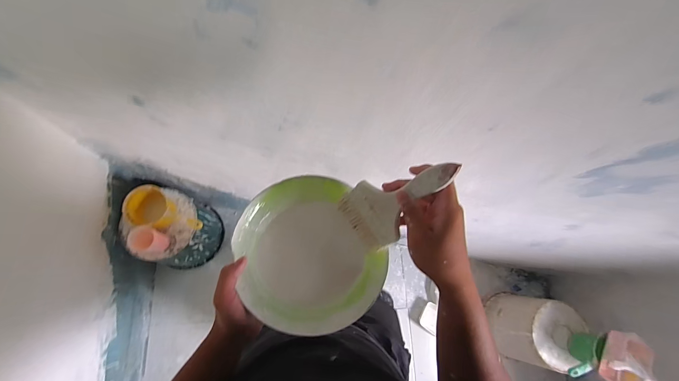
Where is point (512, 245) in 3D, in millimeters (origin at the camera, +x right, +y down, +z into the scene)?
(625, 199, 1097)

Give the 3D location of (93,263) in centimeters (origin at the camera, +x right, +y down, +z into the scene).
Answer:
(-79.9, 23.9, 98.6)

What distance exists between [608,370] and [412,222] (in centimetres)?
131.3

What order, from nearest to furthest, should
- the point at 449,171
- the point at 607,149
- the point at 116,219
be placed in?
the point at 449,171 < the point at 607,149 < the point at 116,219

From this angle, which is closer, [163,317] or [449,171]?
[449,171]

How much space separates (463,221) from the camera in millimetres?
366

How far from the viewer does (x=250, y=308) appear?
389 millimetres

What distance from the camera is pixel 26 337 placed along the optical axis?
0.801m

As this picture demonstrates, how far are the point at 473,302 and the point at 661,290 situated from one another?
118.8 cm

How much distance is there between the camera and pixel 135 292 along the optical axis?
1.315 m

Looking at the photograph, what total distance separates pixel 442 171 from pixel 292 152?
0.462 metres

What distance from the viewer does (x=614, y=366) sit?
111.4cm

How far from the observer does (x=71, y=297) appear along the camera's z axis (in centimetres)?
92.2

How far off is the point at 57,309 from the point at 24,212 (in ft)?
1.072

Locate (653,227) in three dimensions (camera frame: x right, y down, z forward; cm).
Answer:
(93.9, 11.1, 90.5)

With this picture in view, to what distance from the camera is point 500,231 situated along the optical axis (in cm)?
105.0

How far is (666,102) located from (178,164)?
111.9 centimetres

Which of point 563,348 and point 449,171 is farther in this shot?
point 563,348

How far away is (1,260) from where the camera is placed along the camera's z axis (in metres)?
0.704

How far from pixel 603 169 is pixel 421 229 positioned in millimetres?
410

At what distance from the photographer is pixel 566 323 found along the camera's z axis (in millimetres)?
1294

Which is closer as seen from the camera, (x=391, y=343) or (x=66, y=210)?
(x=391, y=343)

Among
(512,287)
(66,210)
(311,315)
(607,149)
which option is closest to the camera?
(311,315)
